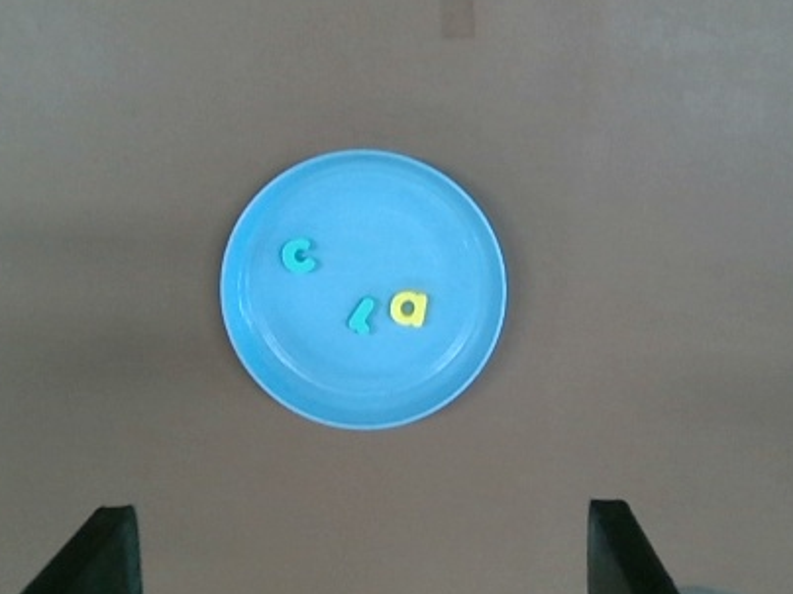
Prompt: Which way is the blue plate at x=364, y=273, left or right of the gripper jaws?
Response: Left.

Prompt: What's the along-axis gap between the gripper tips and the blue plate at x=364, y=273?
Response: 0.384 metres.

